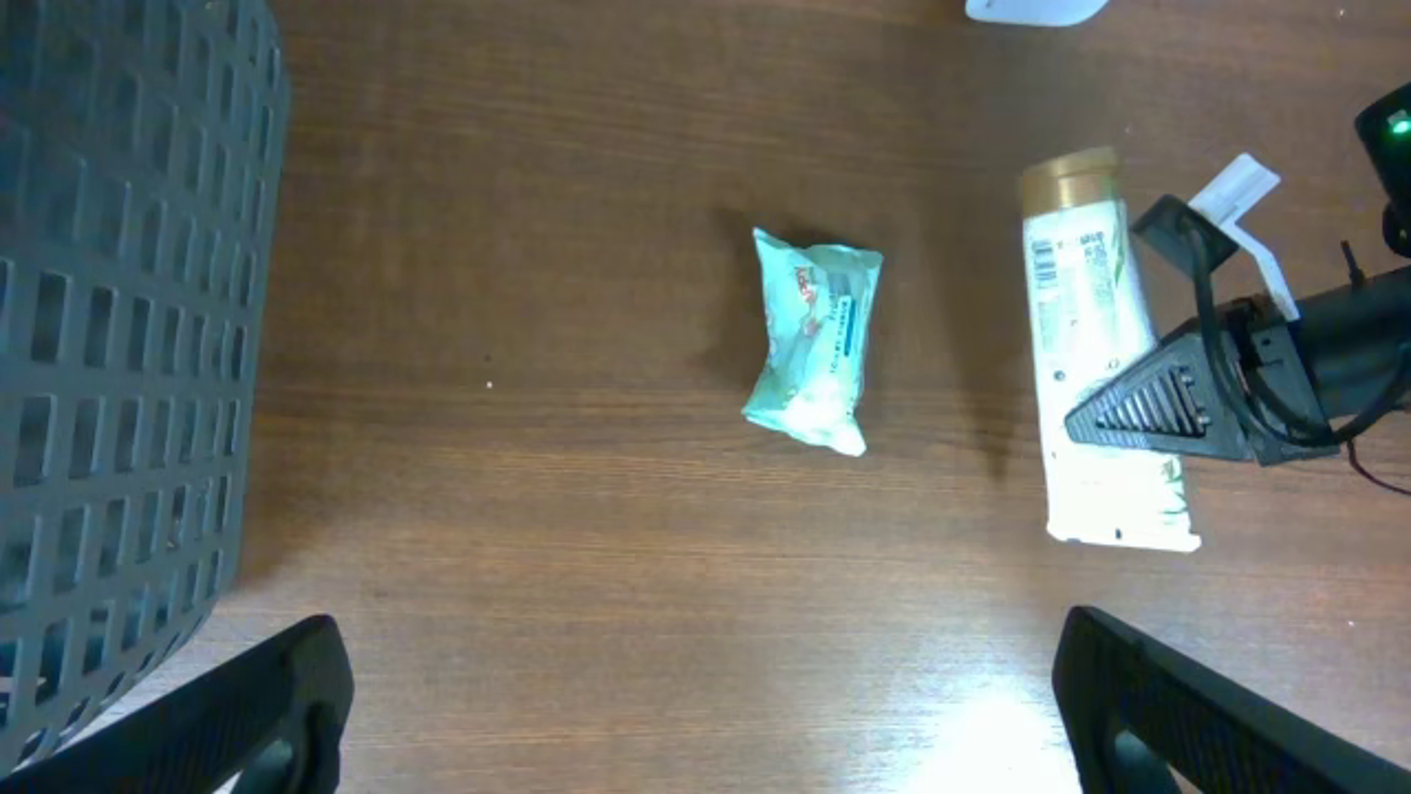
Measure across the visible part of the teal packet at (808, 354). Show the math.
Actual span ≈ 11.2 cm
Endpoints: (800, 439), (819, 246)
Span in the image = √((819 - 800)² + (439 - 246)²) = 194 px
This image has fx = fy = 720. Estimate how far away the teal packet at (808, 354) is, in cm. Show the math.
Depth = focal length · actual span / span in the image = 720 · 11.2 / 194 = 41.6 cm
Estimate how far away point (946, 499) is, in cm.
44.9
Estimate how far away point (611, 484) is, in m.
0.421
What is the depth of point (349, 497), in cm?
40.2
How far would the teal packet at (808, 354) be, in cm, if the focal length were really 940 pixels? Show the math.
Depth = focal length · actual span / span in the image = 940 · 11.2 / 194 = 54.3 cm
